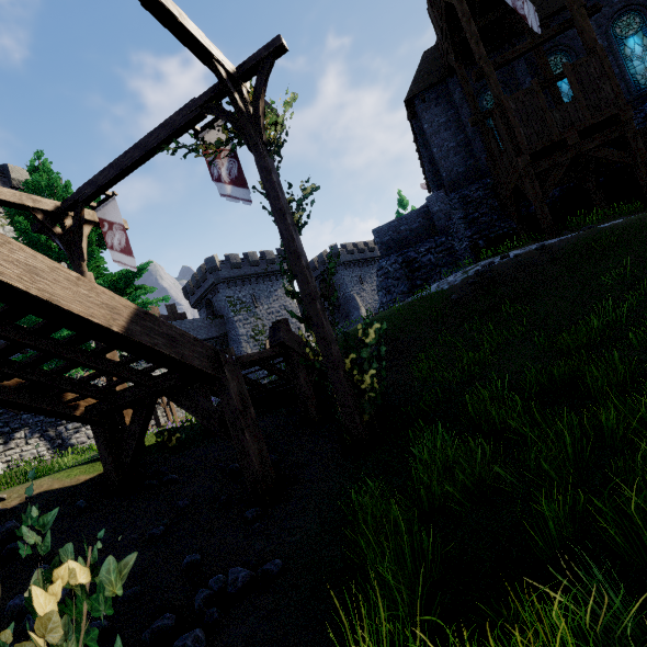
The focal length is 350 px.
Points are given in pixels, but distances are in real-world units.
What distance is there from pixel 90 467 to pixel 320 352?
19.7 feet

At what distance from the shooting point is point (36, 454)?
22.5 meters

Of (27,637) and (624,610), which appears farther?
(27,637)

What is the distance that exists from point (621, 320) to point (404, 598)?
22.5ft

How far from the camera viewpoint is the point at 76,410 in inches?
249

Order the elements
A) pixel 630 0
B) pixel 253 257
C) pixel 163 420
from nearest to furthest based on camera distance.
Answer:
pixel 630 0, pixel 163 420, pixel 253 257

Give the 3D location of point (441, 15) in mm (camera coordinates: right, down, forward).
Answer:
(5147, -13428, 15767)

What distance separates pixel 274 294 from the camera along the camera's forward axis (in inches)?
1809

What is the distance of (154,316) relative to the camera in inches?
189

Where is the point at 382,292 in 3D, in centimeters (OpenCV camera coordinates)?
(325, -172, 1956)

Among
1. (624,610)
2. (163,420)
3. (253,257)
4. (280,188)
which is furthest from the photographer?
(253,257)

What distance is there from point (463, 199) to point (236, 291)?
1181 inches

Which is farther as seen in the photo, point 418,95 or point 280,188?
point 418,95

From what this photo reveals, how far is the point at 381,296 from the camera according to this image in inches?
774

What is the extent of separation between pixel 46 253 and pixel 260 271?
1353 inches

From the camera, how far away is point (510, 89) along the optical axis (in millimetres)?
18658

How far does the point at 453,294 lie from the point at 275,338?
6.02 meters

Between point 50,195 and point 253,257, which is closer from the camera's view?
point 50,195

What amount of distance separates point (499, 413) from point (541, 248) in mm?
6790

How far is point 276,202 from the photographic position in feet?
22.2

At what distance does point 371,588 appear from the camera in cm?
294

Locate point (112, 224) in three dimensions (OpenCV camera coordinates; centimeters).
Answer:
(-557, -261, 923)

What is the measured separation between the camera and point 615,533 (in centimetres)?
267
